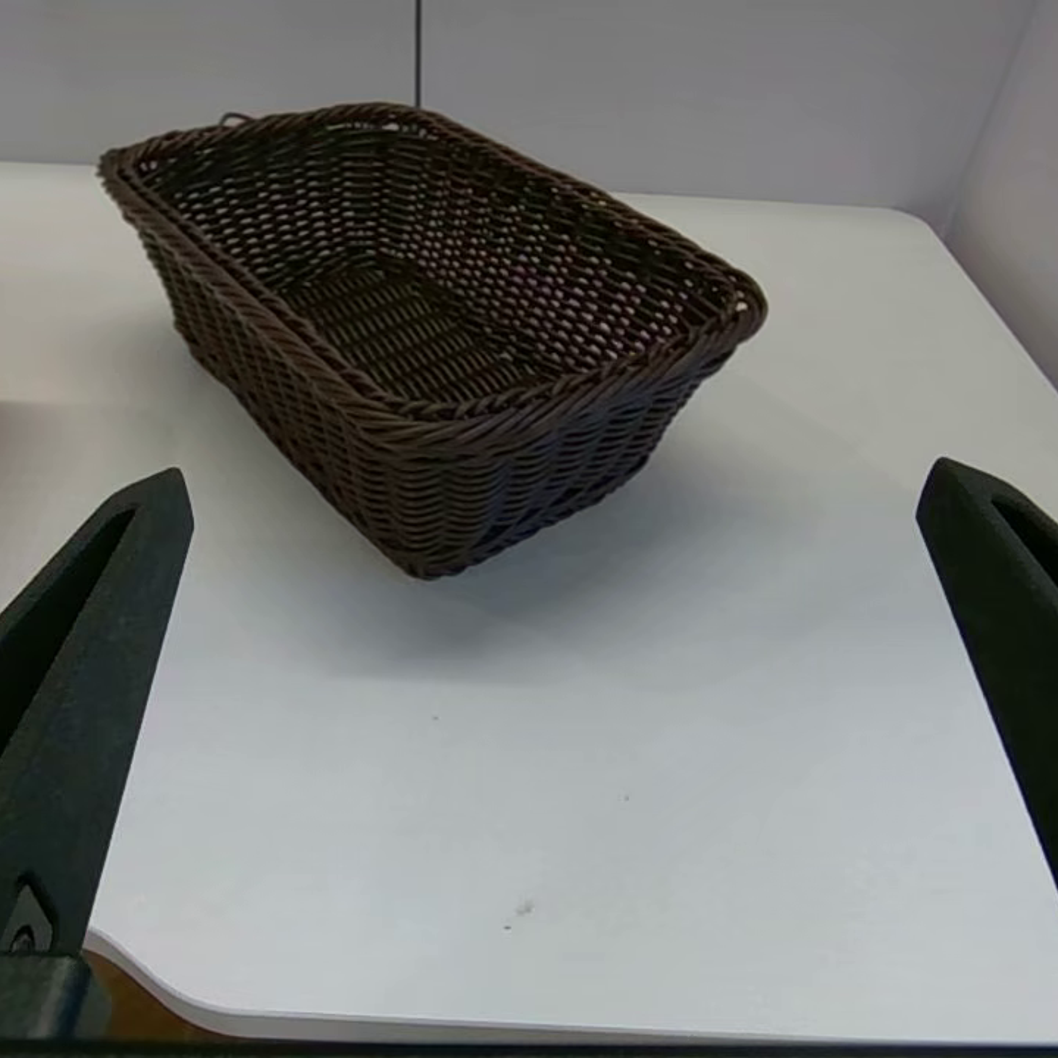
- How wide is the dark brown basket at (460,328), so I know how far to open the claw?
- 7.5 inches
